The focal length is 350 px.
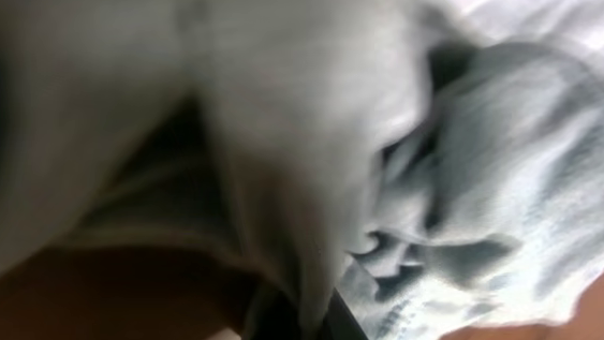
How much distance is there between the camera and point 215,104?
85mm

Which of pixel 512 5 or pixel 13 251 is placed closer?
pixel 13 251

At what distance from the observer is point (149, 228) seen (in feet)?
0.278

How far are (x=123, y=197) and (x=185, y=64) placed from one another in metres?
0.034

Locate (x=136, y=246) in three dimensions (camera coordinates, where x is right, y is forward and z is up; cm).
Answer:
(-4.0, 8.4, -1.8)

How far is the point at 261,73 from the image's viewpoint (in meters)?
0.087

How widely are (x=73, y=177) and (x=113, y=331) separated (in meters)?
0.038

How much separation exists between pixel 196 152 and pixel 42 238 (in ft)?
0.124

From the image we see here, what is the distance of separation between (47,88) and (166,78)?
0.023 metres

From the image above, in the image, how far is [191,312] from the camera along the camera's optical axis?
0.296ft

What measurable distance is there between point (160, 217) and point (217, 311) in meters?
0.030

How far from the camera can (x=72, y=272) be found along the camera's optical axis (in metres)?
0.079

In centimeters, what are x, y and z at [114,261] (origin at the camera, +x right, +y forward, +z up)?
(-4.5, 8.3, -2.2)

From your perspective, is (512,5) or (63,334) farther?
(512,5)

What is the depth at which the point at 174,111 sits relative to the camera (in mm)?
83

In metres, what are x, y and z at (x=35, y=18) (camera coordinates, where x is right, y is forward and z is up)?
(-0.053, 0.070, 0.030)

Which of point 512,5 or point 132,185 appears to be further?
point 512,5

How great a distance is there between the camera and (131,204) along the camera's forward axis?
8.3 centimetres

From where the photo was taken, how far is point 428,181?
96 millimetres

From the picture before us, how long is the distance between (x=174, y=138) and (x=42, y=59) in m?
0.030

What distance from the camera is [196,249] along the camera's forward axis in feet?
0.293
